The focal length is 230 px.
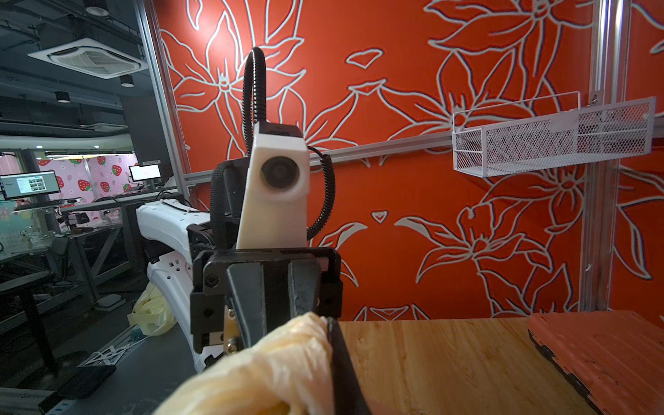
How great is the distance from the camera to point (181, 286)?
1.256 ft

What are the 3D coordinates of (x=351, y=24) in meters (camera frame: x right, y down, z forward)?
(0.064, -0.399, 0.556)

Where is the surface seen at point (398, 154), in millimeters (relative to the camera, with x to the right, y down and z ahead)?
(189, -115, 593)

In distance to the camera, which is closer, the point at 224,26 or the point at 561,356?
the point at 561,356

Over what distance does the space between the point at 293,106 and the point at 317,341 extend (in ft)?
2.017

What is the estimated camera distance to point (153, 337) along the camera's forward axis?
687 mm

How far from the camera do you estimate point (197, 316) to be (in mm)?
152

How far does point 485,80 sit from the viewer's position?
52.8cm

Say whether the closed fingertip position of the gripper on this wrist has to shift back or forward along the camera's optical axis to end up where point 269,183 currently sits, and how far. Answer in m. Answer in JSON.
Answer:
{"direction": "forward", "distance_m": 0.052}

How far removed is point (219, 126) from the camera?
669mm

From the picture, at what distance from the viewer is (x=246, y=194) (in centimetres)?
15.0

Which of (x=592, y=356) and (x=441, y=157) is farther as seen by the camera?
(x=441, y=157)

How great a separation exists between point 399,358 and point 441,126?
19.95 inches

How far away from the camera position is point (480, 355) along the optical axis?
481 mm

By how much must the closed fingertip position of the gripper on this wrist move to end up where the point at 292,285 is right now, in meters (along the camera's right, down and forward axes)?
(-0.019, -0.006, 0.038)

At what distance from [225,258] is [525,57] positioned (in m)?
0.698

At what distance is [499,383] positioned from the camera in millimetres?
421

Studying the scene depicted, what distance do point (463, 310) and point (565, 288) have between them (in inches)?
9.58

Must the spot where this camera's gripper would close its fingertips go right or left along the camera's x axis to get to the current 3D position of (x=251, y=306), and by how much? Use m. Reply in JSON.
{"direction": "left", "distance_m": 0.039}

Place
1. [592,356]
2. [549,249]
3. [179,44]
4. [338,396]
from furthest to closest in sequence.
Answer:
[179,44]
[549,249]
[592,356]
[338,396]

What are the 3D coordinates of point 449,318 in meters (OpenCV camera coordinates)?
(0.350, 0.306, 0.654)

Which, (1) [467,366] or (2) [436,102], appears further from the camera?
(2) [436,102]

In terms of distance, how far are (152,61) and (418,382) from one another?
977 millimetres

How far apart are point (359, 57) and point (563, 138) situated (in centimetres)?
42.9

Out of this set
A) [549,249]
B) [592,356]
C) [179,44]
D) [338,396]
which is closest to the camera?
[338,396]

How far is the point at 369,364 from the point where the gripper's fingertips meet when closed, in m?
0.496

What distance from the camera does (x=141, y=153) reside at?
2.685ft
